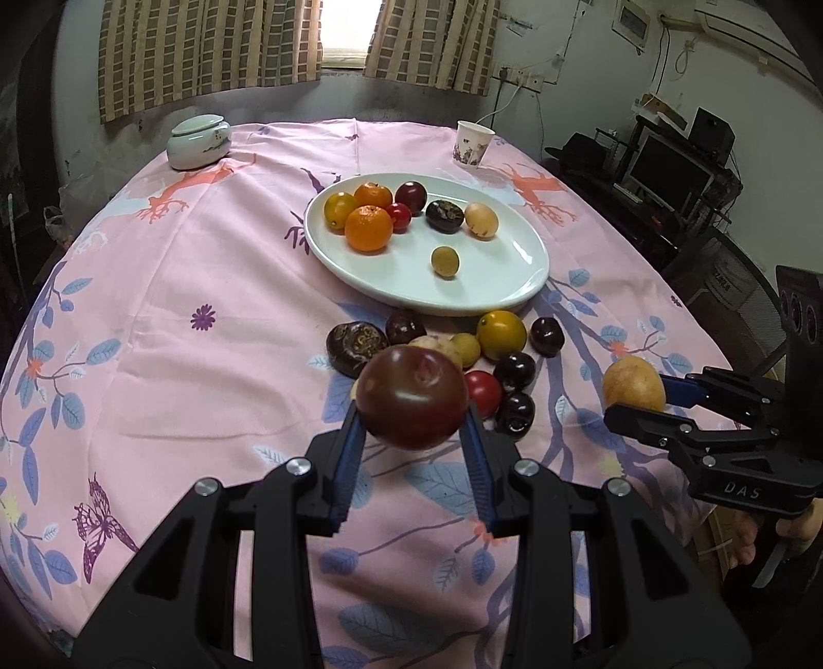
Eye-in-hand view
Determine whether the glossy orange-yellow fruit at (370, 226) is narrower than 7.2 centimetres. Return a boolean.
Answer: true
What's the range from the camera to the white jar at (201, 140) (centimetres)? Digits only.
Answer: 39.4
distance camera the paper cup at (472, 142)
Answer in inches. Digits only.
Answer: 19.4
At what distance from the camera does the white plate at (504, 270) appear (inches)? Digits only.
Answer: 12.6
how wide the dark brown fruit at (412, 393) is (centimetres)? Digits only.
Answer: 3.8
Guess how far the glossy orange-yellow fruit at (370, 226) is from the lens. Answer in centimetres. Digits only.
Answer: 27.9
